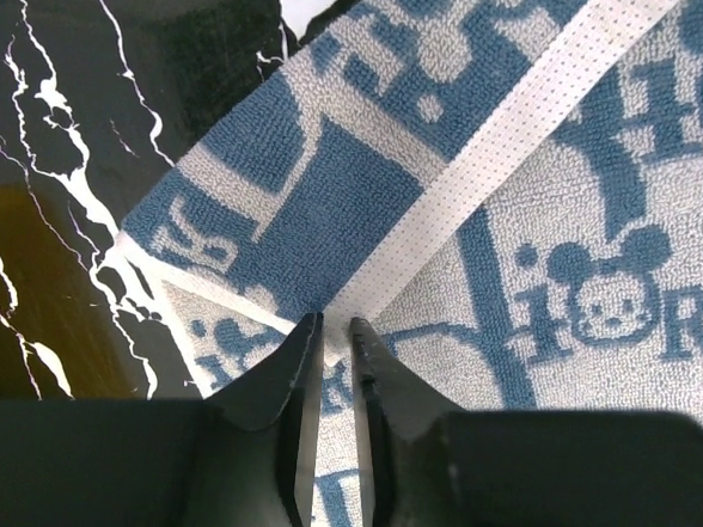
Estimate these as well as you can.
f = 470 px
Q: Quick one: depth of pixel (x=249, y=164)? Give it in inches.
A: 5
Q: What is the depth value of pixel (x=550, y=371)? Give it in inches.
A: 6
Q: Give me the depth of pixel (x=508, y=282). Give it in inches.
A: 6
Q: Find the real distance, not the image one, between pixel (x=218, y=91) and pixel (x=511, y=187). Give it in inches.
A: 4
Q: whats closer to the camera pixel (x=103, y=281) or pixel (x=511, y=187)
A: pixel (x=511, y=187)
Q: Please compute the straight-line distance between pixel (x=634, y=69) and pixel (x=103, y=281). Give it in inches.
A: 7
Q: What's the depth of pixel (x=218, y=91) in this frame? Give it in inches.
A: 5
